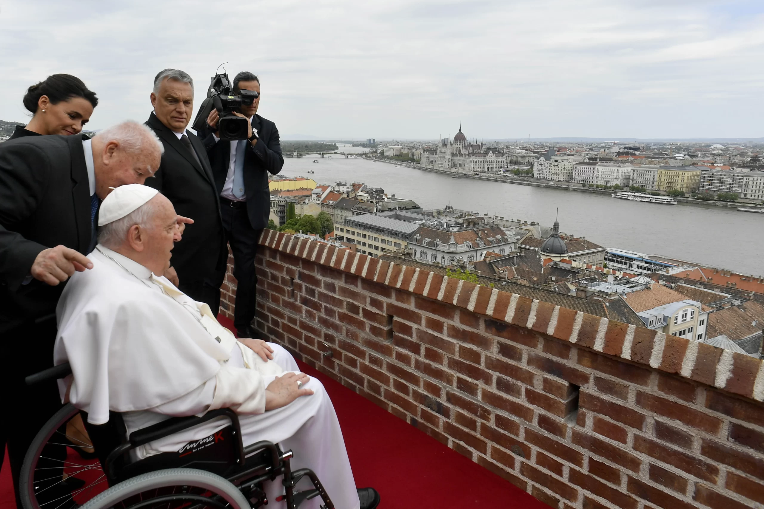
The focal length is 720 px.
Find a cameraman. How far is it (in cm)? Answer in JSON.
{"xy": [245, 192], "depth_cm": 452.4}
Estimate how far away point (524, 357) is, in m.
3.282
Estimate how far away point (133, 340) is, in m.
2.602
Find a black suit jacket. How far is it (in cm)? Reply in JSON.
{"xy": [192, 205], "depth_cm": 396.2}
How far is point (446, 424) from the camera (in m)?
3.699
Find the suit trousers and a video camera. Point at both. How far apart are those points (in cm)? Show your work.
Suit trousers: pixel (241, 259), depth: about 476.1 cm
Video camera: pixel (225, 108), depth: about 426.3 cm
Offset in the image plane: about 90.3 cm
Depth offset = 476.1 - 426.3 = 49.8 cm
Distance = sqrt(offset in the image plane^2 + depth offset^2) = sqrt(90.3^2 + 49.8^2) = 103.1 cm
